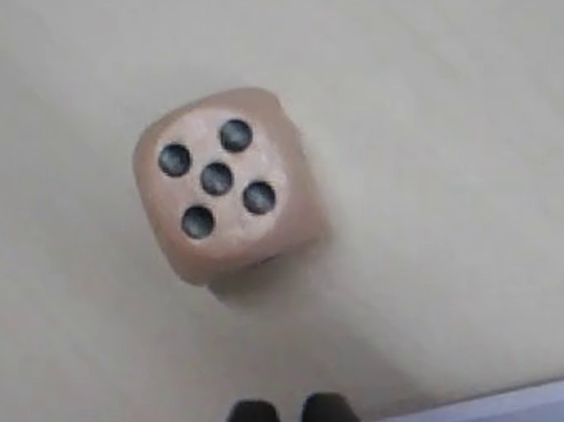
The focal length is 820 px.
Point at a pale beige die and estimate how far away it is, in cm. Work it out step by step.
Location: (222, 226)
Edge pixels: (195, 101), (257, 262)
Size in the image = √((257 - 195)² + (262 - 101)²) = 173 px
True size ≈ 3.0 cm
Distance = focal length × true size / size in the image = 820 × 3.0 / 173 = 14.2 cm
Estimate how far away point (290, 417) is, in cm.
16.6
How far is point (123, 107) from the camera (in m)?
0.17
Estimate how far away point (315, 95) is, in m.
0.17
